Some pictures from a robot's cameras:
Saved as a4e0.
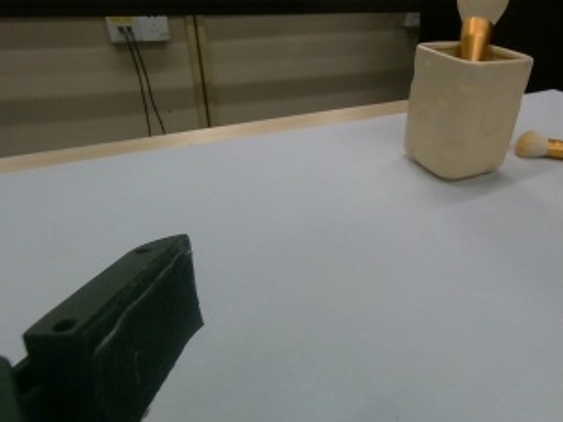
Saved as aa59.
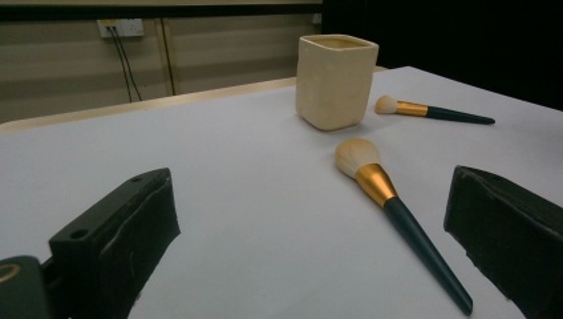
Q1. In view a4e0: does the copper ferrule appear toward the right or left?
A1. Right.

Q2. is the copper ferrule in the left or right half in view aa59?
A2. Right.

